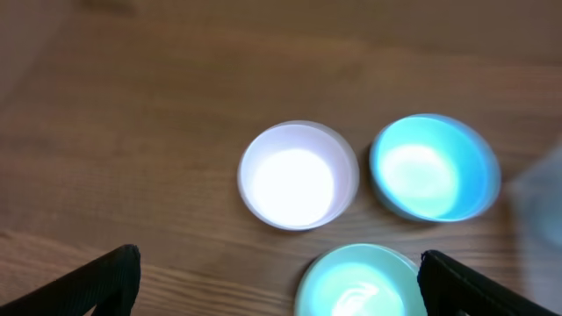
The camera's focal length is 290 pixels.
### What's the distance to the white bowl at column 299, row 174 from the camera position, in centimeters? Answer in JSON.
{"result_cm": 35.0}

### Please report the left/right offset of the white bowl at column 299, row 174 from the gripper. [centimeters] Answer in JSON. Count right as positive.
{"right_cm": 2.1}

